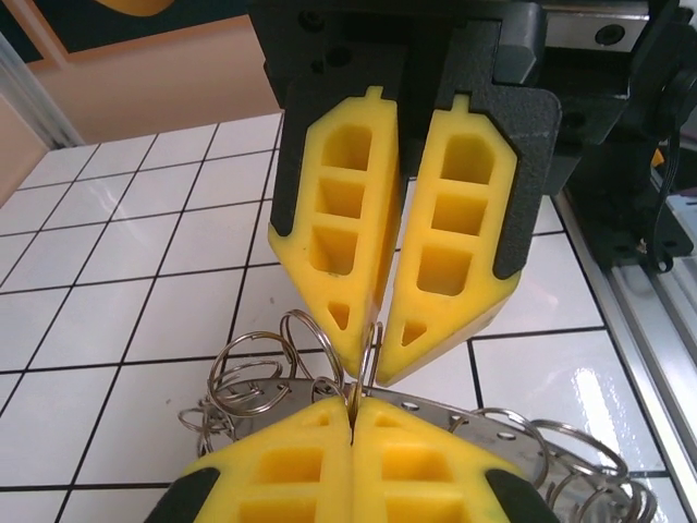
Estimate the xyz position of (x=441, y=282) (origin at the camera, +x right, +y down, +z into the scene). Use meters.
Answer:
(0.023, 0.004, 0.102)

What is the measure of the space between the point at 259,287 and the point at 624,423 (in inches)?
11.91

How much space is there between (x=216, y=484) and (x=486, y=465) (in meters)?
0.04

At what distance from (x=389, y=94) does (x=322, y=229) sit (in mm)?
34

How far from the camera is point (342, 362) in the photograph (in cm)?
9.8

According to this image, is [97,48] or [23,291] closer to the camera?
[23,291]

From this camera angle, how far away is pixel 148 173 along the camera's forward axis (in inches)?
22.85

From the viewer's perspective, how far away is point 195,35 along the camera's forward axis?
621 millimetres

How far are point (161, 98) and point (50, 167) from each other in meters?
0.20

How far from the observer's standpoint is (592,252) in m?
0.36

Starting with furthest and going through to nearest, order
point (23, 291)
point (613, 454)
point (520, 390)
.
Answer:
point (23, 291) > point (520, 390) > point (613, 454)

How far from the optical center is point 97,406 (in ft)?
1.16

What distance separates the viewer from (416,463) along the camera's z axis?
0.07 meters

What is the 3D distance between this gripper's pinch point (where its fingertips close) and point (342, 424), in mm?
16

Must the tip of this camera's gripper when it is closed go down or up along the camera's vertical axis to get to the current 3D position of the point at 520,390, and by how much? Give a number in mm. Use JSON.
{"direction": "down", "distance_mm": 54}

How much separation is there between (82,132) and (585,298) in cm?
81.2

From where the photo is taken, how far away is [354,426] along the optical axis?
7.8 cm

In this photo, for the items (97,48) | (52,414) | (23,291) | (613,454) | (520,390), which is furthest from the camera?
(97,48)

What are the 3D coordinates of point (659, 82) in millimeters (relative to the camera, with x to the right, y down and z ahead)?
(211, -122, 288)

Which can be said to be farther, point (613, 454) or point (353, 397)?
point (613, 454)

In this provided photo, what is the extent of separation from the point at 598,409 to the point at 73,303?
47.9cm

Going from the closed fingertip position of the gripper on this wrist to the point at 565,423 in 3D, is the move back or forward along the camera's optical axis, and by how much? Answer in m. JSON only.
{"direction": "forward", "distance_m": 0.183}

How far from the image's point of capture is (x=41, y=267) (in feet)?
1.62

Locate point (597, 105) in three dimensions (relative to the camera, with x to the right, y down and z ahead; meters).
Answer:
(0.066, -0.042, 0.112)

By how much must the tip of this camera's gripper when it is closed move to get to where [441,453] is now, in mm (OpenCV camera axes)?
(14, -3, -24)

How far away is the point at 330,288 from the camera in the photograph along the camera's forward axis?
9.7cm

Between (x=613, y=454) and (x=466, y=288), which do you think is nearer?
(x=466, y=288)
